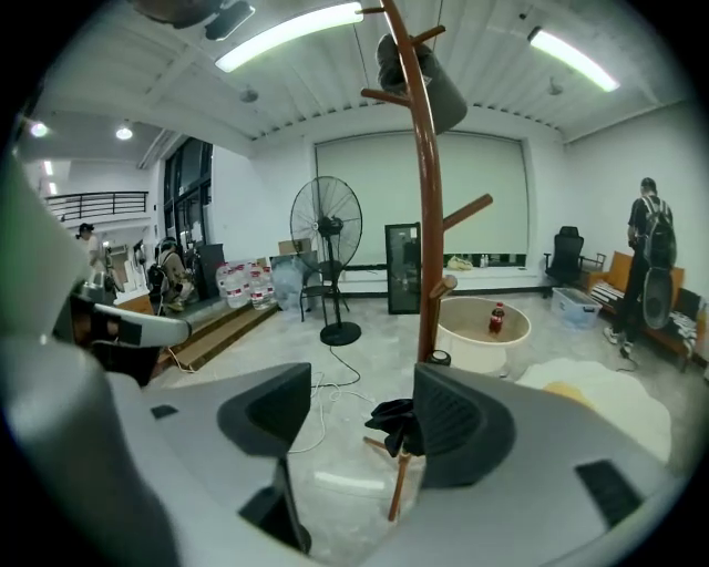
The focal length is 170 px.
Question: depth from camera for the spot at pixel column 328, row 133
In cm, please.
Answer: 206.0 centimetres

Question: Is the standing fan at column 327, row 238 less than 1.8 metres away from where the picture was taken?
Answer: yes

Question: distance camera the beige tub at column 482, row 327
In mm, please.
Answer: 981 millimetres

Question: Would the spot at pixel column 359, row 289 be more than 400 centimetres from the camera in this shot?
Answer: no

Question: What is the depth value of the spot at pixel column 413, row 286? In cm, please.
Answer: 188.4 centimetres

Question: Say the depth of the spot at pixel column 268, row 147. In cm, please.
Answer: 222.7 centimetres

